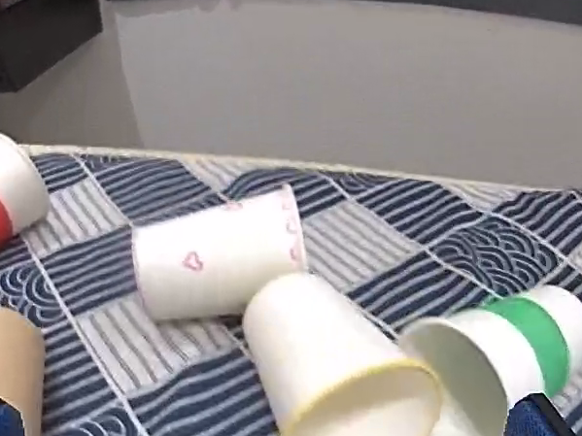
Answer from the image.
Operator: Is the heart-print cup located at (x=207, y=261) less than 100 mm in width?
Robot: yes
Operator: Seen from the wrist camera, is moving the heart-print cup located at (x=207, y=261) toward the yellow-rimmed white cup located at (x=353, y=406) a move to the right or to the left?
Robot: right
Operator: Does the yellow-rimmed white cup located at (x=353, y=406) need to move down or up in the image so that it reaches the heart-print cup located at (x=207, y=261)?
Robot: up
